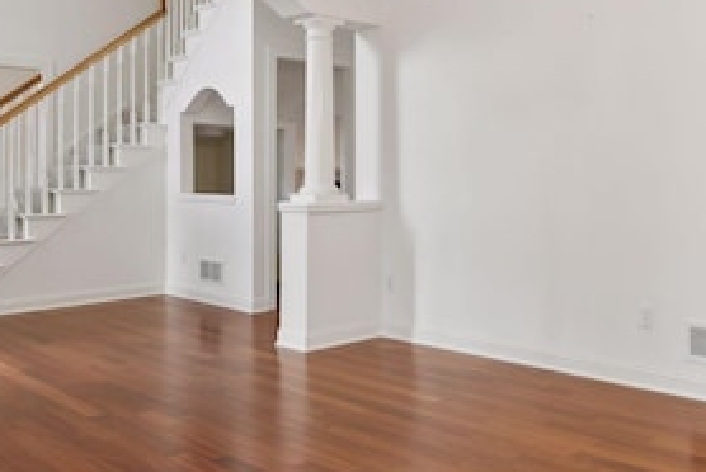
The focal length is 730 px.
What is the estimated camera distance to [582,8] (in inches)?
162

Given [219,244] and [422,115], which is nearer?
[422,115]

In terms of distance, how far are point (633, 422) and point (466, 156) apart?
2.16m

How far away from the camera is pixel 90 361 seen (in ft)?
17.2

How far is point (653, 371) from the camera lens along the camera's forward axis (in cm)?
391

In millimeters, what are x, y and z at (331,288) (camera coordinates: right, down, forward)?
(-106, 354, 5351)

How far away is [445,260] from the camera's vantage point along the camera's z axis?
16.8ft

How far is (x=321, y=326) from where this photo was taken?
530 centimetres

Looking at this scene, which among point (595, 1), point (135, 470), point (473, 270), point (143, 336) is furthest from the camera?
point (143, 336)

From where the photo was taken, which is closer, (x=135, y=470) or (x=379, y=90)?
(x=135, y=470)

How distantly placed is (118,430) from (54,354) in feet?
6.19

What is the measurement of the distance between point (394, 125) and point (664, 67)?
2170 mm

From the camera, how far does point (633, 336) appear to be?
401 cm

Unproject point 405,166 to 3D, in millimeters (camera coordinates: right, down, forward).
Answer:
(406, -514, 5355)

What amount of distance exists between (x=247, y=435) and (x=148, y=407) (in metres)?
0.77

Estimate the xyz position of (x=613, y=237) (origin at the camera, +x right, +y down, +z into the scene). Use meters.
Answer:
(1.52, 0.01, 4.08)

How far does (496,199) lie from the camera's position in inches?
186

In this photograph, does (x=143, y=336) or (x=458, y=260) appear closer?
(x=458, y=260)

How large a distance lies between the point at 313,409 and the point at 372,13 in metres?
2.92

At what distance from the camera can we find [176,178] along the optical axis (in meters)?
7.91

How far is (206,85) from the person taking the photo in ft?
24.4

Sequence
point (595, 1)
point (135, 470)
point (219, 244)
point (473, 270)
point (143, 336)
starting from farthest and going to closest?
1. point (219, 244)
2. point (143, 336)
3. point (473, 270)
4. point (595, 1)
5. point (135, 470)

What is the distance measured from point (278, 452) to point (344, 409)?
61 centimetres
